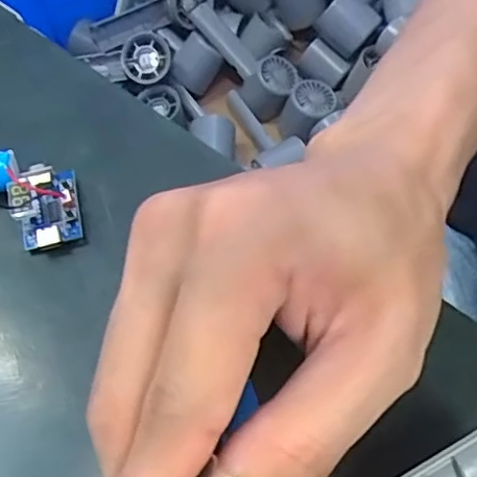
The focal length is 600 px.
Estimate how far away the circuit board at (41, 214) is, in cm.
21.9
